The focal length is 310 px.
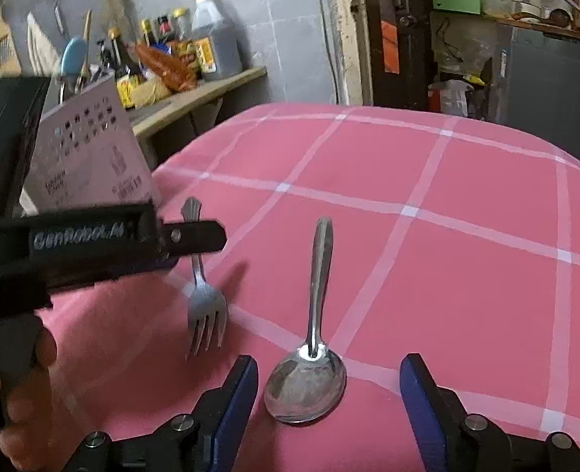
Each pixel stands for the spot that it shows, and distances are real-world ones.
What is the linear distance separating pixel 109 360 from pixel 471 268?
0.745ft

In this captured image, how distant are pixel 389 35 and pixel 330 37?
794mm

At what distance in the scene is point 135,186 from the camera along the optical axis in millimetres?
264

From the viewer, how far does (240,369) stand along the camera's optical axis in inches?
4.06

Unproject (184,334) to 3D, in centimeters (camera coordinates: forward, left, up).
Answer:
(17.2, 6.4, -5.6)

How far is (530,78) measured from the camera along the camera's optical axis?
0.63 m

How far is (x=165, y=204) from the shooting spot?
11.60 inches

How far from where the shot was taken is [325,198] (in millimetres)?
232

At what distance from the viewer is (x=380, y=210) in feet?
0.68

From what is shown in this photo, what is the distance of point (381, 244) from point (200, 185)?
0.19m

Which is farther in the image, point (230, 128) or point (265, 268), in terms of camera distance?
point (230, 128)

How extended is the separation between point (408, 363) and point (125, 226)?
0.393 feet

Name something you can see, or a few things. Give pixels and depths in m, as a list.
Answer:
- steel spoon (317, 295): 0.168 m
- fork (205, 306): 0.185 m
- case (89, 154): 0.213 m

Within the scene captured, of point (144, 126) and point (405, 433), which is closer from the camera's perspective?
point (405, 433)

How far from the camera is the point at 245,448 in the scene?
111 millimetres

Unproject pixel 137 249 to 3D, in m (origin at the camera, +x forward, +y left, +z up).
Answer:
(0.111, 0.059, -0.003)

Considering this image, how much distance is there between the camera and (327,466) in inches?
3.82

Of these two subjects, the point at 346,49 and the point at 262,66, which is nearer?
the point at 346,49
